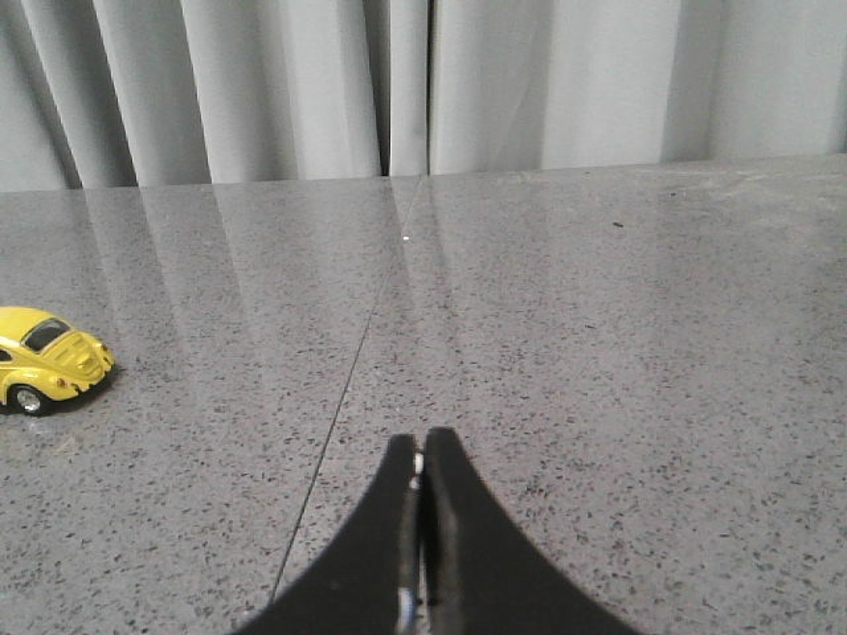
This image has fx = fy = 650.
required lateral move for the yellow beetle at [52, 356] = Left
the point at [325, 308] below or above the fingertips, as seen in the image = Above
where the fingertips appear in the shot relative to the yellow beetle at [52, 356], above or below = Below
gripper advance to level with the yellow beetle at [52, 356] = 18.1 cm
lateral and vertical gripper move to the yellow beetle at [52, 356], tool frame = 17.7 cm left, 6.2 cm down
